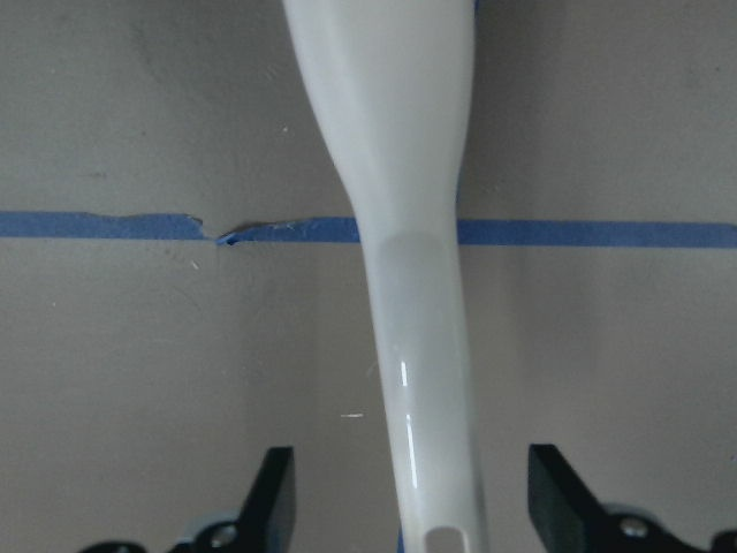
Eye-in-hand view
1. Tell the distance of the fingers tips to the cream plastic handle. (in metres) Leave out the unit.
0.115
